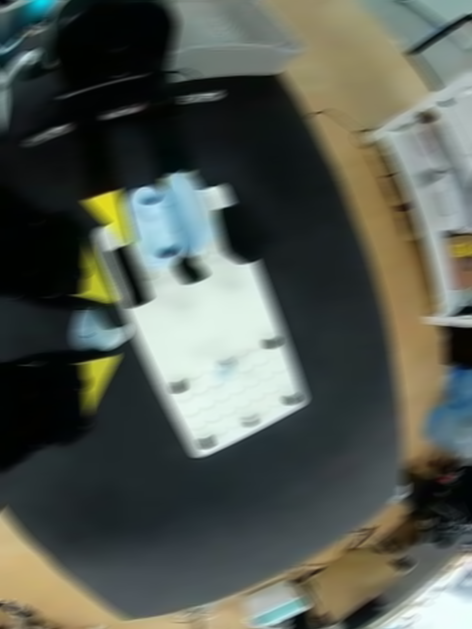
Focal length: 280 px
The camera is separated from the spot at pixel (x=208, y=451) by 31.9 cm.
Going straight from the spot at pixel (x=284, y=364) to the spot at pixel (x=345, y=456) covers 20.5 cm.
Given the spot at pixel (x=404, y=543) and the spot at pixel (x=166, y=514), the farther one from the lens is the spot at pixel (x=404, y=543).
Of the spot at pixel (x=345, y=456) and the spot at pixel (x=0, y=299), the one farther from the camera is the spot at pixel (x=345, y=456).
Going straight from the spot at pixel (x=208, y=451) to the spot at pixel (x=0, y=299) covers 32.0 cm.
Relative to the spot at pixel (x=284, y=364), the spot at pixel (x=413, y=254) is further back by 106.4 cm.
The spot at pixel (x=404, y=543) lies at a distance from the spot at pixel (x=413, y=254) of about 244.9 cm.
